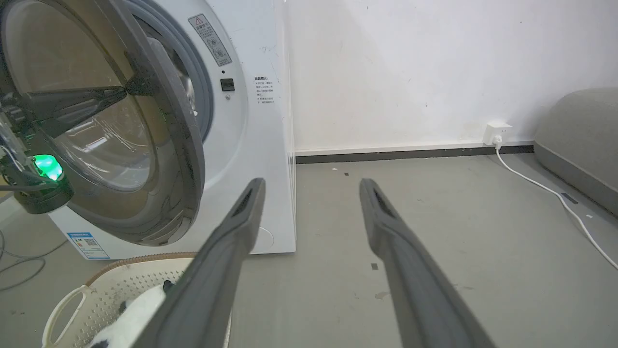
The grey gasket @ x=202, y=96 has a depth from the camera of 0.427m.
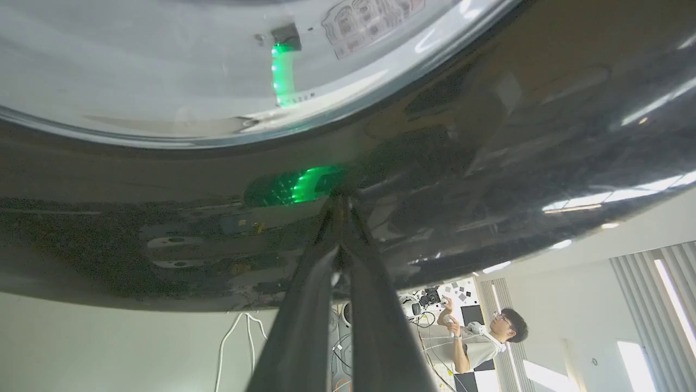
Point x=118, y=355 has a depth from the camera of 0.511m.
